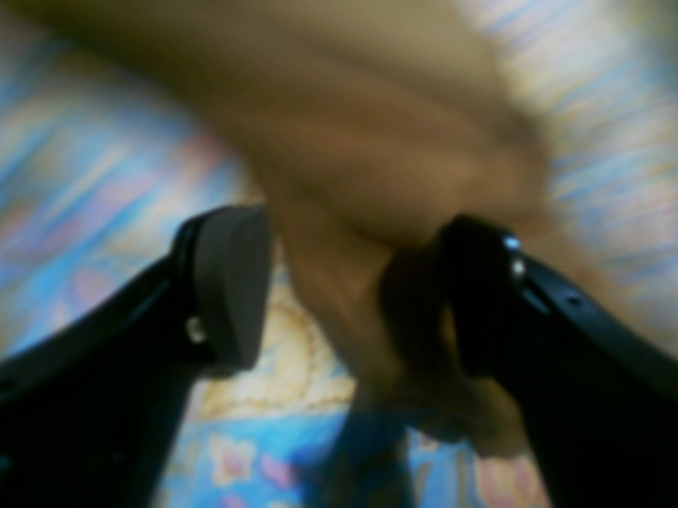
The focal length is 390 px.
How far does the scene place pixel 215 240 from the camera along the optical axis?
8.1 cm

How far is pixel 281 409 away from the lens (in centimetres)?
11.7

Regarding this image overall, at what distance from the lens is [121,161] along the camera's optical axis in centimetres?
11.3

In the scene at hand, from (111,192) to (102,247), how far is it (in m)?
0.016

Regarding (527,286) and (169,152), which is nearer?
(527,286)

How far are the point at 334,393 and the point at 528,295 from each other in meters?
0.070

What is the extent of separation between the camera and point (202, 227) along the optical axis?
0.273ft

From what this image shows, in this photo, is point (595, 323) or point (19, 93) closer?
point (595, 323)

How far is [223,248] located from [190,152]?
0.057m

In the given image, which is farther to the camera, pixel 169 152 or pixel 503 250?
pixel 169 152

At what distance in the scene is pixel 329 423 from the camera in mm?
122

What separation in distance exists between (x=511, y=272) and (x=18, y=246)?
117 millimetres

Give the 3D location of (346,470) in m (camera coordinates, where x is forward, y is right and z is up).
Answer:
(0.122, 0.002, -0.069)

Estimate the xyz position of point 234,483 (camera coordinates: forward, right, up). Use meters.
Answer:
(0.107, -0.029, -0.063)

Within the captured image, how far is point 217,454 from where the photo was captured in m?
0.107

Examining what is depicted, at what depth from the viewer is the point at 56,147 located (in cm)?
10.6

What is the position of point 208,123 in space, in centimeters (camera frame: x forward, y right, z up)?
(12.8, -4.2, 4.3)

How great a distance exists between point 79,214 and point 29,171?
0.051 feet

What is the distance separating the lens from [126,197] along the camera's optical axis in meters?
0.112

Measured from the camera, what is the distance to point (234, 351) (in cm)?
8.9

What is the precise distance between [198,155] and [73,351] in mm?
79
